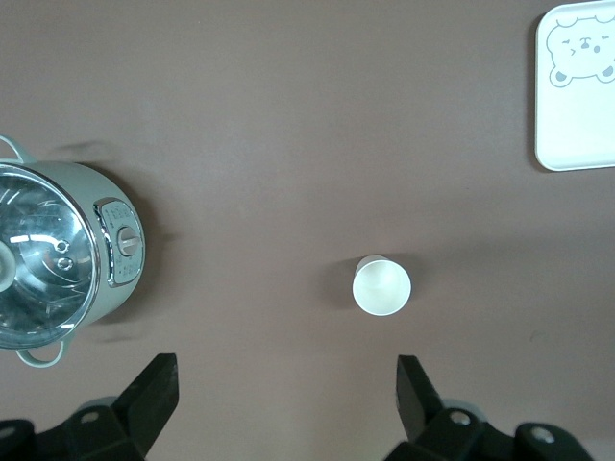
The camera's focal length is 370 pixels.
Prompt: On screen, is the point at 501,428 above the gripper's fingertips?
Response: no

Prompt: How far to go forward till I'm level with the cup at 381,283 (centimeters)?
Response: 32.7 centimeters

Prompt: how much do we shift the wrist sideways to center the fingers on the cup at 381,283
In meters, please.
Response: 0.103 meters right

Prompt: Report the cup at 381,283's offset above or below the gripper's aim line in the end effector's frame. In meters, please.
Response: 0.031 meters down

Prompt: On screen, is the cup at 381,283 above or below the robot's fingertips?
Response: above

